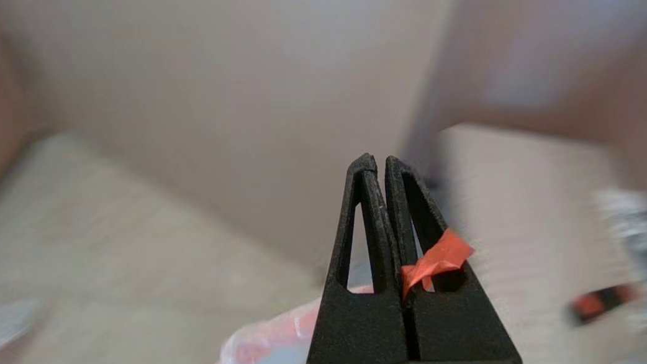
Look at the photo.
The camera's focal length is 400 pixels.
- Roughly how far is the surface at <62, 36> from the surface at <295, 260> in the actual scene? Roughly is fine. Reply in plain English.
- ~0.70 m
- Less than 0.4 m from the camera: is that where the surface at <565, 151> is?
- no
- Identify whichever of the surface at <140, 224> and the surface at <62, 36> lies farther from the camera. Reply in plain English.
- The surface at <140, 224> is further.
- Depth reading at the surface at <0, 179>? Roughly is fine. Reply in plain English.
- I'd say 1.02 m.
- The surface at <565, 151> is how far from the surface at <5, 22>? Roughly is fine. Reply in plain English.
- The distance is about 1.24 m.
